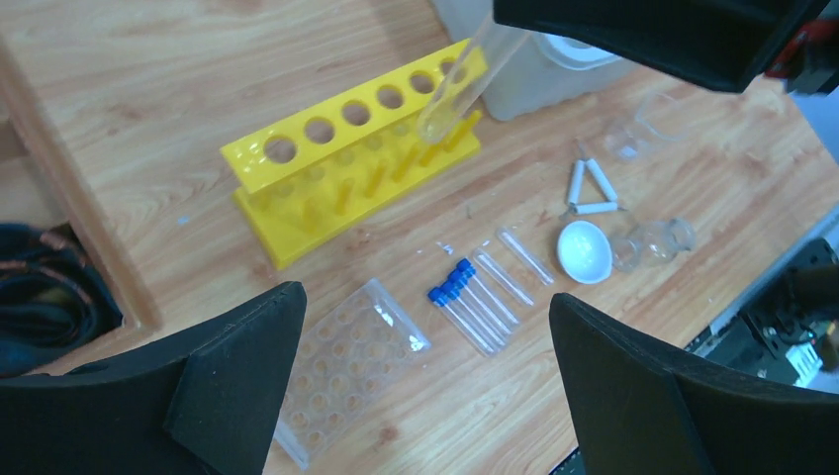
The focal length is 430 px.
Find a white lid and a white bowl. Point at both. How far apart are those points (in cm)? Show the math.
White lid: at (578, 56), depth ≈ 32.8 cm
White bowl: at (584, 249), depth ≈ 44.3 cm
Difference across the image ≈ 15.8 cm
Depth difference = 44.3 - 32.8 = 11.5 cm
Straight-line distance = √(difference across the image² + depth difference²) = √(15.8² + 11.5²) = 19.5 cm
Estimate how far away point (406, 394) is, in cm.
36.9
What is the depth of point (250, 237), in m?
0.363
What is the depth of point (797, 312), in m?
0.516
